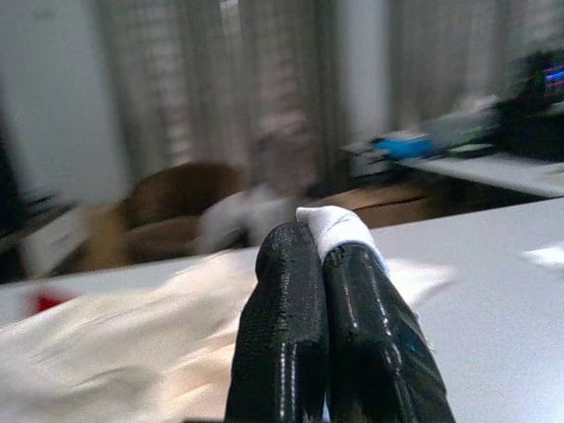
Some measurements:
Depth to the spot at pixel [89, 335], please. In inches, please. approx. 13.5 in
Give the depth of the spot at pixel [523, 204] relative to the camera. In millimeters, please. approx. 866 mm
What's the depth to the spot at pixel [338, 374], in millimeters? approx. 62 mm
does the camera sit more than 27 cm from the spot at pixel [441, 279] yes
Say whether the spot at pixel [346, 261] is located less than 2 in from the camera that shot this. no
